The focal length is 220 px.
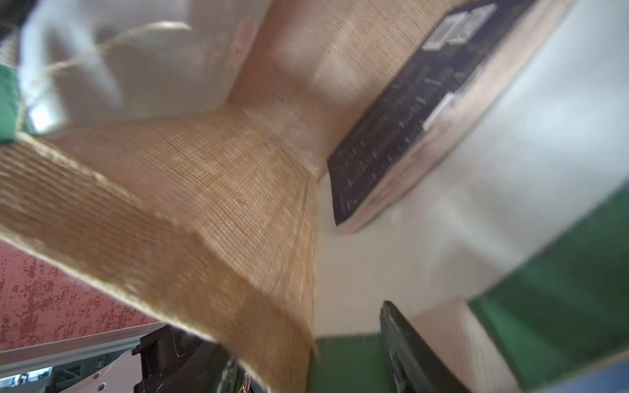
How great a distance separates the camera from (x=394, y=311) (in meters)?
0.087

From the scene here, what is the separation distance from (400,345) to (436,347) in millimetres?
23

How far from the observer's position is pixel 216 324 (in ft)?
0.265

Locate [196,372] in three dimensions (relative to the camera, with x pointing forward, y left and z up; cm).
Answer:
(6.2, 3.2, -4.7)

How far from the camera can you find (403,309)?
4.20 inches

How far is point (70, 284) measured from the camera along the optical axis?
1.592ft

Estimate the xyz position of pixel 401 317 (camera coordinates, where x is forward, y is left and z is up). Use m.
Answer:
(0.083, -0.034, -0.044)

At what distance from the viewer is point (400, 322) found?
0.080 meters

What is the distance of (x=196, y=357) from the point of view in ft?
0.219

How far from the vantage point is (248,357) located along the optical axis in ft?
0.278

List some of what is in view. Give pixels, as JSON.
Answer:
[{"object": "dark book", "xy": [401, 129]}, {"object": "burlap side wall", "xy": [204, 204]}]

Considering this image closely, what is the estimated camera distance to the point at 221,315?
0.085m
